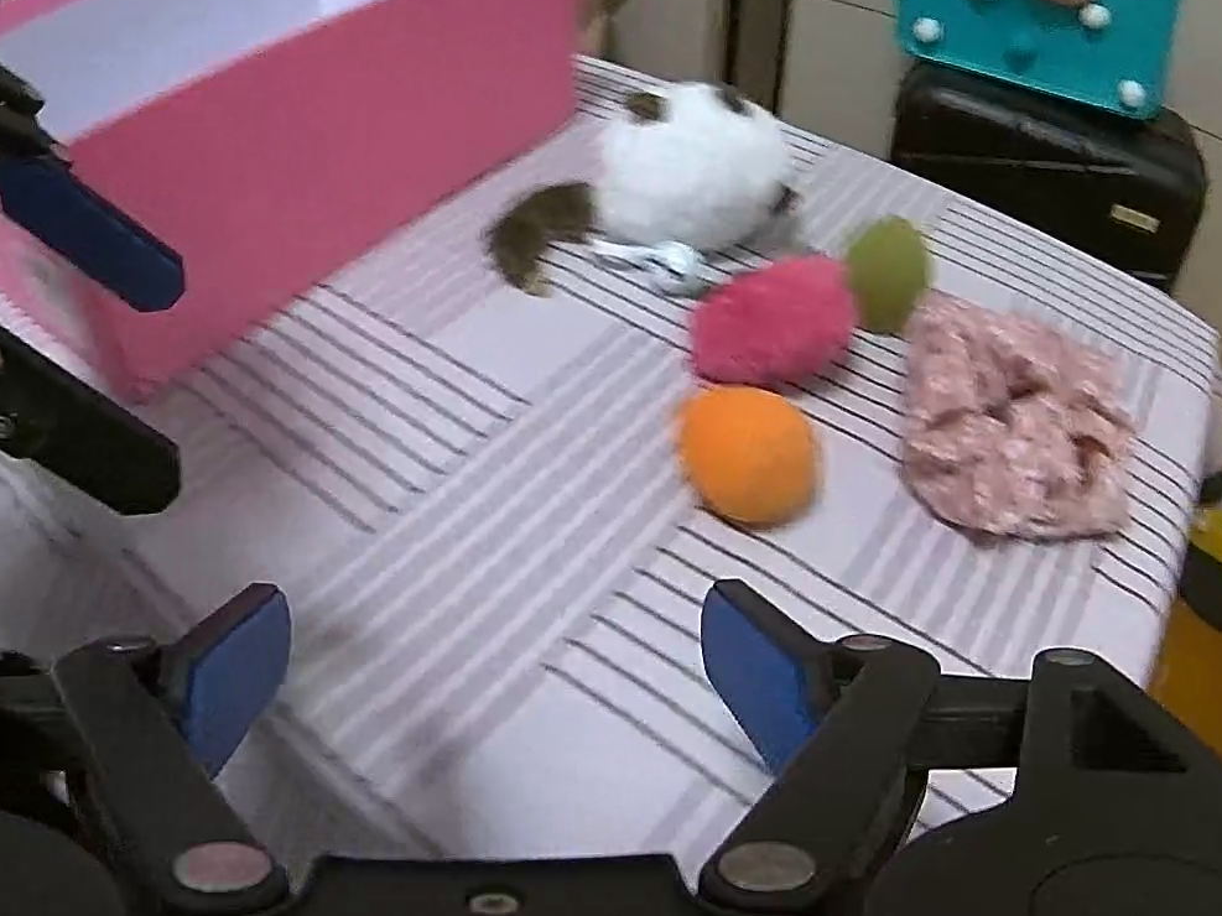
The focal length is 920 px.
(1) If a curtain were drawn across the photo starting from the left edge, would the green ball at (887, 259) be hidden before the centre is?
Solution: no
(2) The green ball at (887, 259) should sit in the middle of the final image. Trimming is not allowed, only adding canvas: which side, right or left?
Solution: right
(3) Cutting away the image from the top down, is the orange ball at (742, 443) gone before the green ball at (887, 259)?
Solution: no
